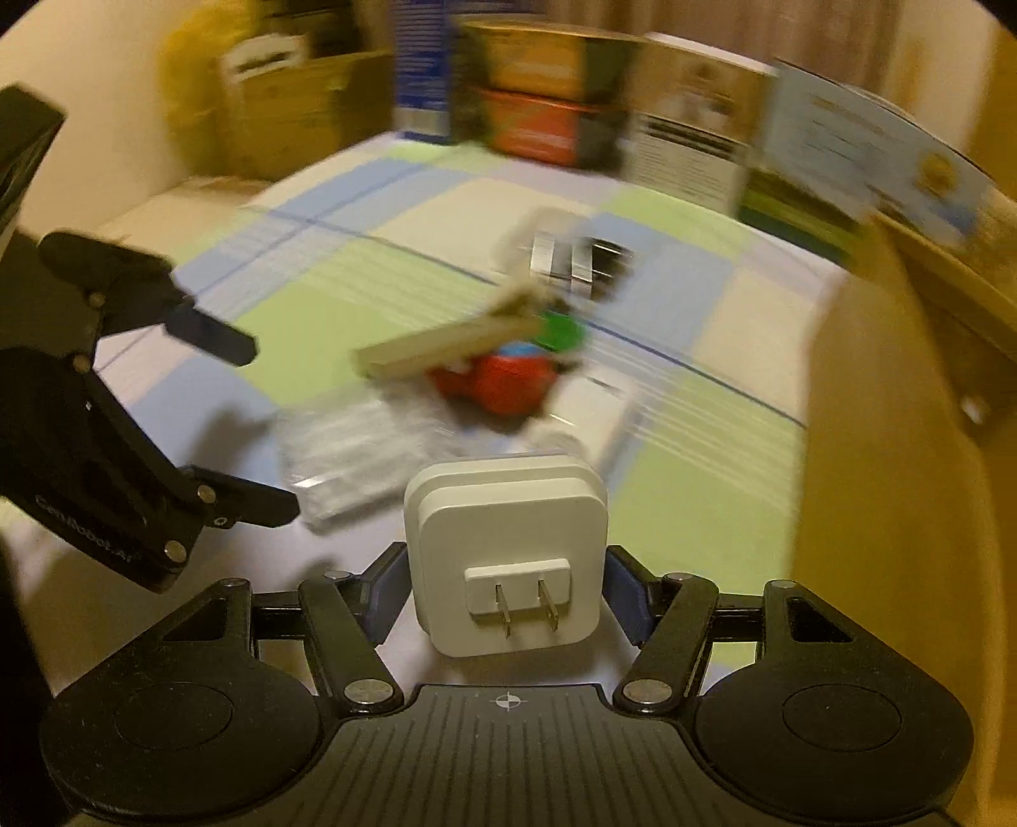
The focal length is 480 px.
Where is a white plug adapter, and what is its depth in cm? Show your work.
Position in the image: (506, 538)
Opposite edges: (410, 564), (605, 543)
Apparent span = sqrt((605 - 410)**2 + (564 - 543)**2) = 196 px
True span ~ 5.0 cm
Distance = focal length * true span / apparent span = 480 * 5.0 / 196 = 12.2 cm
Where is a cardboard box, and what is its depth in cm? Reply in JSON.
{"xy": [697, 98], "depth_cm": 37.0}
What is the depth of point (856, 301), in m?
0.218
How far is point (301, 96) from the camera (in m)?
0.899
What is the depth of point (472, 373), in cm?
23.3
